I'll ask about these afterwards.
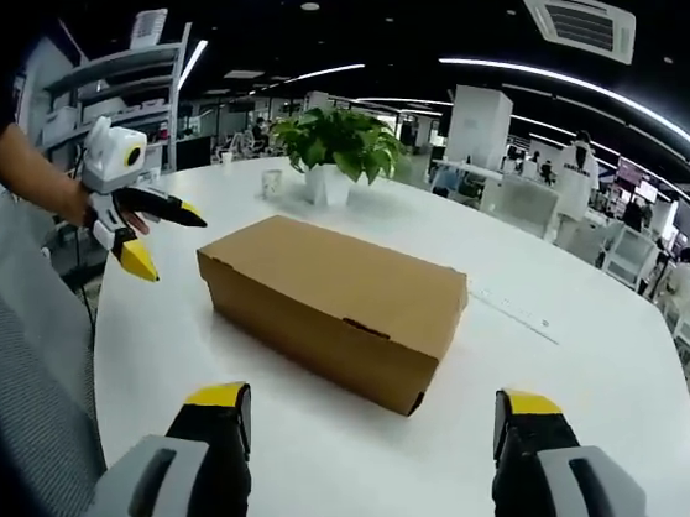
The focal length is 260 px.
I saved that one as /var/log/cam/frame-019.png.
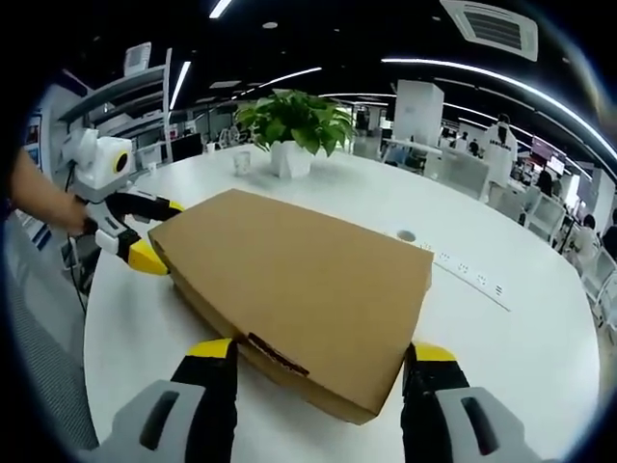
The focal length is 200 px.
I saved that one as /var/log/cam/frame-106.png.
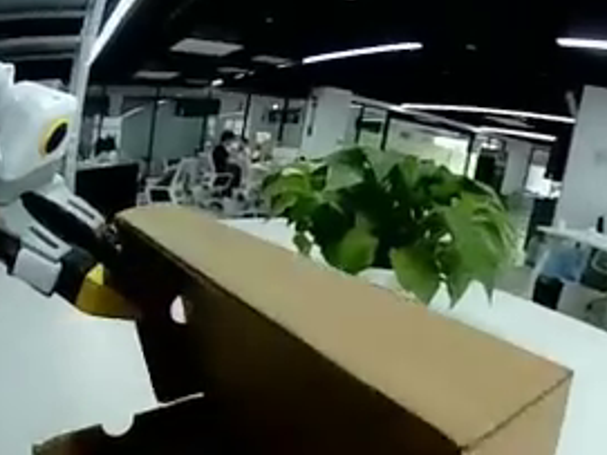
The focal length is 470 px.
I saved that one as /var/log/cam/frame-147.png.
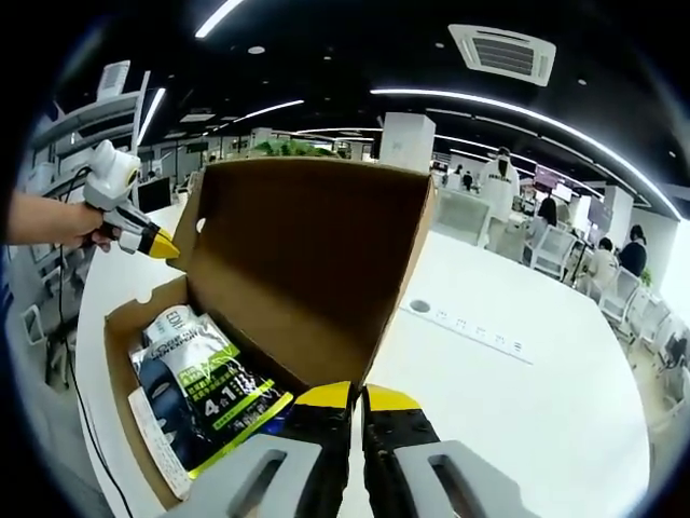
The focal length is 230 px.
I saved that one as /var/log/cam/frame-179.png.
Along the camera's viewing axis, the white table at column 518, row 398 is 23.4 centimeters out.
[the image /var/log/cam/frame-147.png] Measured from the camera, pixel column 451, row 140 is 592.2 centimeters away.
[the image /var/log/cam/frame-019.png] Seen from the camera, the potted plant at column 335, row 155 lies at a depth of 63.2 centimeters.
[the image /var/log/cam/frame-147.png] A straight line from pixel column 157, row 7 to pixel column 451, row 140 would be 403.0 centimeters long.
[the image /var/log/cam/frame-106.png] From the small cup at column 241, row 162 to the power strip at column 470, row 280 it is 76.2 centimeters.
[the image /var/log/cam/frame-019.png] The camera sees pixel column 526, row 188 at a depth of 140.2 centimeters.
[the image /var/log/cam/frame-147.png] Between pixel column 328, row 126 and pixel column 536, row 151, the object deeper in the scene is pixel column 328, row 126.
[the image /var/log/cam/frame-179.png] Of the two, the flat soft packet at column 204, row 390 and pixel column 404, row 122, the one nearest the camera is the flat soft packet at column 204, row 390.
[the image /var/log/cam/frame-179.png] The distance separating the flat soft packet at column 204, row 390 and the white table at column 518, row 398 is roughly 38.6 centimeters.
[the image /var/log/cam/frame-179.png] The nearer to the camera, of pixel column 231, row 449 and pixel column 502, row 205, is pixel column 231, row 449.
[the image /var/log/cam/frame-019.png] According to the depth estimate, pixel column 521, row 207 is 148.2 centimeters from the camera.
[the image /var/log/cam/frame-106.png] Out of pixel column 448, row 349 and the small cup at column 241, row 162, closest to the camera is pixel column 448, row 349.
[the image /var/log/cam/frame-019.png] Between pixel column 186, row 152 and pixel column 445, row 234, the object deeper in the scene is pixel column 186, row 152.
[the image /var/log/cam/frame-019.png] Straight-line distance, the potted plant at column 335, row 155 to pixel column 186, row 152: 229.5 centimeters.
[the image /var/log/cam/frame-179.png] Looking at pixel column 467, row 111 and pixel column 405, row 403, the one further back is pixel column 467, row 111.
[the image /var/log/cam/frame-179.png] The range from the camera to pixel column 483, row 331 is 37.1 centimeters.
